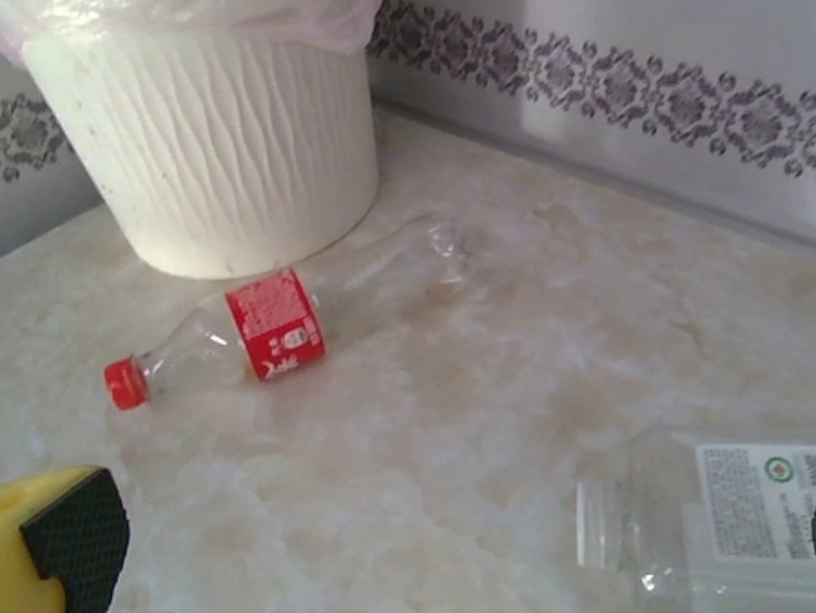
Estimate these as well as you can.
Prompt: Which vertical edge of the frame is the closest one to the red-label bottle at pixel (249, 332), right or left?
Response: Left

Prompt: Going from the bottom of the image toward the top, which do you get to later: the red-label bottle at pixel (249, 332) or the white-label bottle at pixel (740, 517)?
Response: The red-label bottle

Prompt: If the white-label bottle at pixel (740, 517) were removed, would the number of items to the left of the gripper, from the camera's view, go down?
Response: No

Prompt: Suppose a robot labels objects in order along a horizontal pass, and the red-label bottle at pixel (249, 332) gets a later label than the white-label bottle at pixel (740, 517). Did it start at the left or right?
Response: Right

